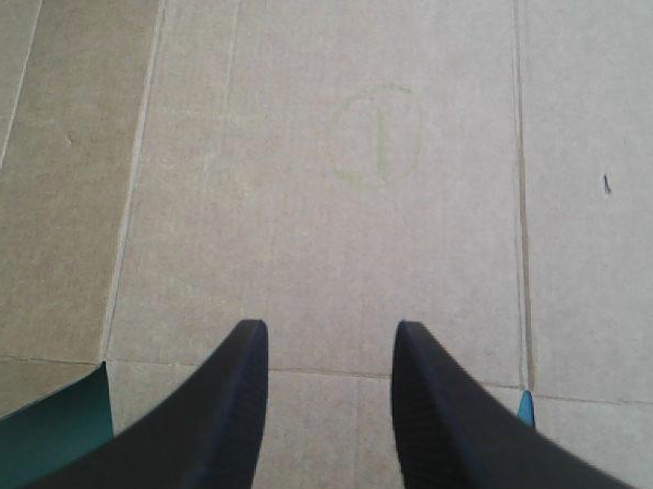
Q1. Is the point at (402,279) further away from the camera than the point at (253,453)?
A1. yep

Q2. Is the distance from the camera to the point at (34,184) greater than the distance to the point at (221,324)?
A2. yep

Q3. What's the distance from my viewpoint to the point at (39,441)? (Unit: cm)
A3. about 24.9 centimetres

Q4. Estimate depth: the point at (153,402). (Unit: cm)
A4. about 24.5 centimetres

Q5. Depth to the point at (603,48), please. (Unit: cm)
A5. about 24.8 centimetres

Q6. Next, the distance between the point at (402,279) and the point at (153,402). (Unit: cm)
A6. about 12.4 centimetres

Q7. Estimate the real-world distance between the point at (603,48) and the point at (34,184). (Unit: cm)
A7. about 29.2 centimetres

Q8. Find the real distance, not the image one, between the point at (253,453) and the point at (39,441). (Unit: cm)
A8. about 18.8 centimetres

